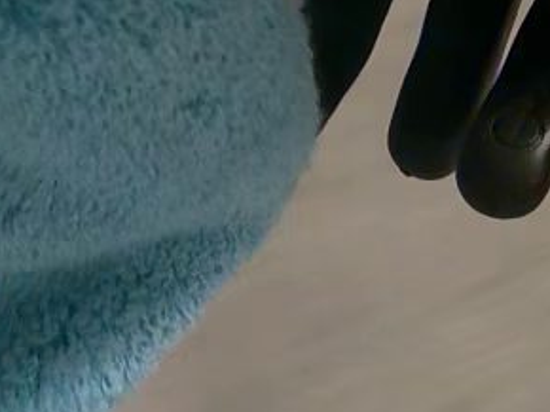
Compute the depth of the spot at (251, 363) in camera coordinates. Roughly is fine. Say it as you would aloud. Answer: fifty-seven centimetres
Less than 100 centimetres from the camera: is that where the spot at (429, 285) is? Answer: yes
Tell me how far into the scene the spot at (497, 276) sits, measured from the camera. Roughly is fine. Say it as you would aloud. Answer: fifty-three centimetres
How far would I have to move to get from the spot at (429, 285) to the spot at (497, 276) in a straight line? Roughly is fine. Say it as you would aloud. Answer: five centimetres
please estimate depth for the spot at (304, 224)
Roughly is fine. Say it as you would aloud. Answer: fifty-seven centimetres
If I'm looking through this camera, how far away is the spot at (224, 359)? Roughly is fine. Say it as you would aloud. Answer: fifty-eight centimetres
